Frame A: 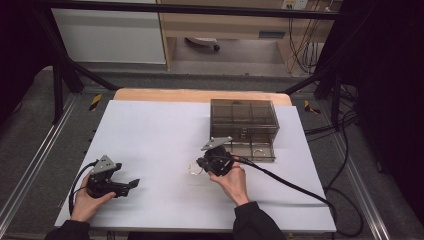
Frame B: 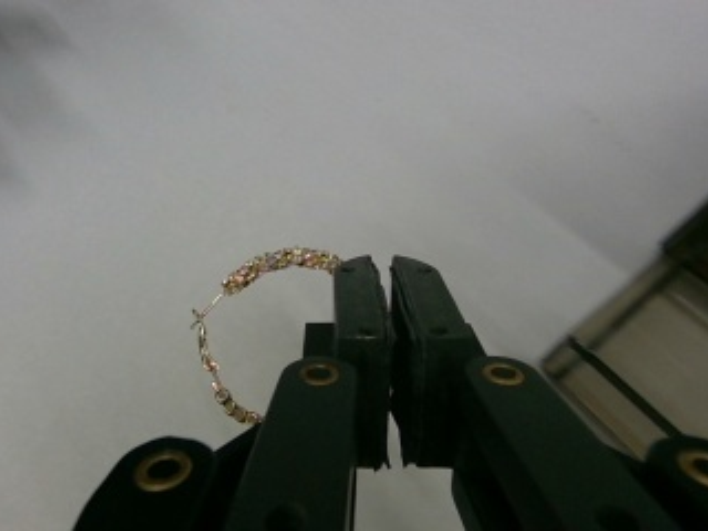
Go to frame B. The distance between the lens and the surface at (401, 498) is 14.5 cm.
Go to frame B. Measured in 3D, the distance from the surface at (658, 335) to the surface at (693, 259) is 3.4 cm.
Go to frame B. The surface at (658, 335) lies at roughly 16.5 cm from the camera.
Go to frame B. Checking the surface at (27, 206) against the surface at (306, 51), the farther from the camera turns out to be the surface at (306, 51).
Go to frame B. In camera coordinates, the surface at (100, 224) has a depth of 19.8 cm.
